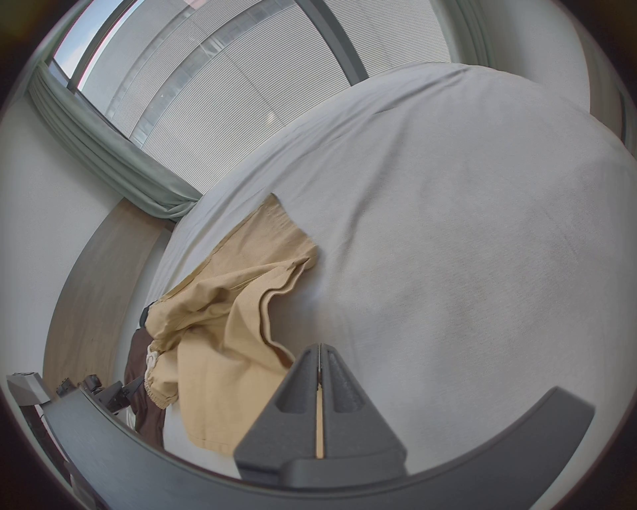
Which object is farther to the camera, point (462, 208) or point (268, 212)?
point (268, 212)

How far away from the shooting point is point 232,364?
181 mm

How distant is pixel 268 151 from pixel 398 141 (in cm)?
59.6

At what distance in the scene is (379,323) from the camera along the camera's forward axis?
0.432 feet

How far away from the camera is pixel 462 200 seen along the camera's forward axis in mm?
138

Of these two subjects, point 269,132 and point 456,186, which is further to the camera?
point 269,132

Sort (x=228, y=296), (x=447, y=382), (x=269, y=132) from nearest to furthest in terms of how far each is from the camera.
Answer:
(x=447, y=382), (x=228, y=296), (x=269, y=132)

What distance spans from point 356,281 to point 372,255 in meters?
0.029

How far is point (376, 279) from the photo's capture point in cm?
15.2

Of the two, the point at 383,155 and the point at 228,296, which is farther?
the point at 383,155

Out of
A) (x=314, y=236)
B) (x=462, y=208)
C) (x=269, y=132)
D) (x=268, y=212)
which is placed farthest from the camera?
(x=269, y=132)

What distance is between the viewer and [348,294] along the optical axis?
0.525 ft

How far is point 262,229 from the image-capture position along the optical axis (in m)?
0.304

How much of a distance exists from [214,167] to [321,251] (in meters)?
1.225

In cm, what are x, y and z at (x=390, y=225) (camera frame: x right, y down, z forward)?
(7.6, -3.1, 17.1)

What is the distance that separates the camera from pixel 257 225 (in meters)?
0.318

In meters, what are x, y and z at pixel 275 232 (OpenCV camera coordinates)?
(-0.070, -0.037, 0.278)

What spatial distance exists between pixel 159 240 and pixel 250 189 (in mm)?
1046

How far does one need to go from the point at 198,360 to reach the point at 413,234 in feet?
0.987

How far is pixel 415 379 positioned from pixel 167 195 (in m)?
1.463

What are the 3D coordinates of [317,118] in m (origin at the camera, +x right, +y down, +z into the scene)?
(-0.003, -0.543, 0.574)

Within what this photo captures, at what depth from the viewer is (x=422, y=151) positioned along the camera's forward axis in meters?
0.199

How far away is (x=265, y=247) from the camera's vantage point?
0.268 m
